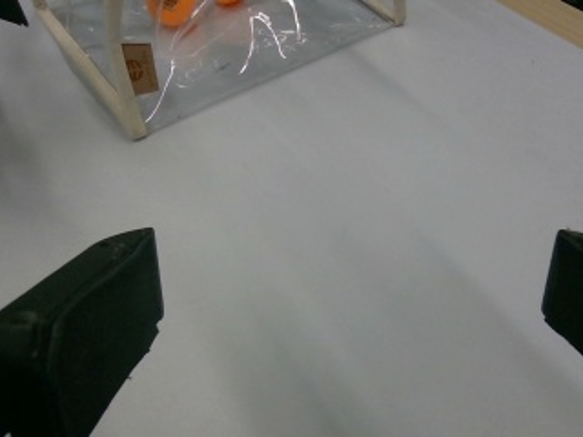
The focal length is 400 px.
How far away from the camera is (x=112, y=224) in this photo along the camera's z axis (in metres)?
0.235

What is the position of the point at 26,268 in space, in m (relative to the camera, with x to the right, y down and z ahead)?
(-0.142, 0.027, 0.222)

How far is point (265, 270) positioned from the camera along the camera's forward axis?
0.702ft

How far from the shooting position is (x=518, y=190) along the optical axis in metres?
0.235

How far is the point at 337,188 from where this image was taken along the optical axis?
24.3 cm

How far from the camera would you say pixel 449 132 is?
26.6 cm

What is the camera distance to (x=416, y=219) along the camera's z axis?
22.7 cm

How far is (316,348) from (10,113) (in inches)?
10.72

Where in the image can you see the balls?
(172, 8)

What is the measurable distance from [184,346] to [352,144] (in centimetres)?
16.0

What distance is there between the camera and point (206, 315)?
7.93 inches

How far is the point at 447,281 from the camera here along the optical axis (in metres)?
0.204

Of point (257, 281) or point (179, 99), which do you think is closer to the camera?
point (257, 281)

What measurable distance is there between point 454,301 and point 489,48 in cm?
23.7

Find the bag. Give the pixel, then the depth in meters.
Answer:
[206,62], 0.321 meters

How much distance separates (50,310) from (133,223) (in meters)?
0.187

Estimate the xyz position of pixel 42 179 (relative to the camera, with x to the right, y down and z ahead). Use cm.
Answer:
(-15.5, -2.5, 25.7)

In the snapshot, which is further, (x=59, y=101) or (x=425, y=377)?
(x=59, y=101)

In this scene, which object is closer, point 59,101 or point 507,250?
point 507,250
